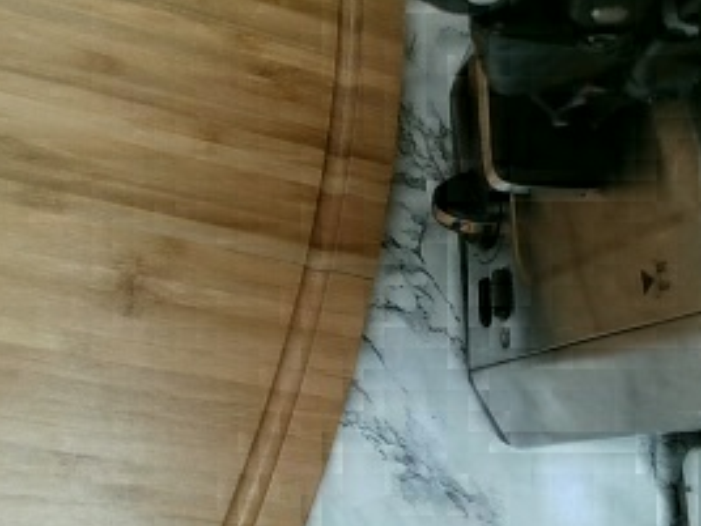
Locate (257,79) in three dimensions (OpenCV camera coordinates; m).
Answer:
(-0.034, -0.067, 0.298)

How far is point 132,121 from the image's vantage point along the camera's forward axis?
0.29m

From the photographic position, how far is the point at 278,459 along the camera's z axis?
0.27m

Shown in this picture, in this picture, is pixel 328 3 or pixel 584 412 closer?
pixel 584 412

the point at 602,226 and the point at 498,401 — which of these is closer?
the point at 602,226

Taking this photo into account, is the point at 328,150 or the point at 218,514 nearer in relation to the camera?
the point at 218,514

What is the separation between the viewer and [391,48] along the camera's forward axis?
312 mm

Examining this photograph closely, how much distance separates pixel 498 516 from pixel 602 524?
0.04m

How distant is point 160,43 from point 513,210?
0.14 metres

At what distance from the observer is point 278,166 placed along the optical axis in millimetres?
293

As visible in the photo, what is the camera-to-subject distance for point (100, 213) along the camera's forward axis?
27.8 cm

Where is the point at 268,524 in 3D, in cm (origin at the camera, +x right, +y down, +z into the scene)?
(-2.6, 8.5, 26.6)

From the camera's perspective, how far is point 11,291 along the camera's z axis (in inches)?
10.56

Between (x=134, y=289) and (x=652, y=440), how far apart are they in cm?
20.7

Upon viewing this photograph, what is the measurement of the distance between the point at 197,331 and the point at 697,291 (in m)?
0.17

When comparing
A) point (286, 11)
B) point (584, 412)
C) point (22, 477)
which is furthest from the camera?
point (286, 11)

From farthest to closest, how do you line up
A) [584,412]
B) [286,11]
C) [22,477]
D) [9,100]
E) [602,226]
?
[286,11], [9,100], [22,477], [584,412], [602,226]

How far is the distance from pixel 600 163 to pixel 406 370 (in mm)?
139

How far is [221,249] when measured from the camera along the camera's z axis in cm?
28.3

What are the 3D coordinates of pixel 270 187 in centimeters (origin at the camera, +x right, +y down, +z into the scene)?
(-2.8, -2.7, 29.1)

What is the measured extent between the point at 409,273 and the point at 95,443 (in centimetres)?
12.6

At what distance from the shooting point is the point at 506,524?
0.30m

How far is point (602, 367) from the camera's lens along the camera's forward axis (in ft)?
0.65
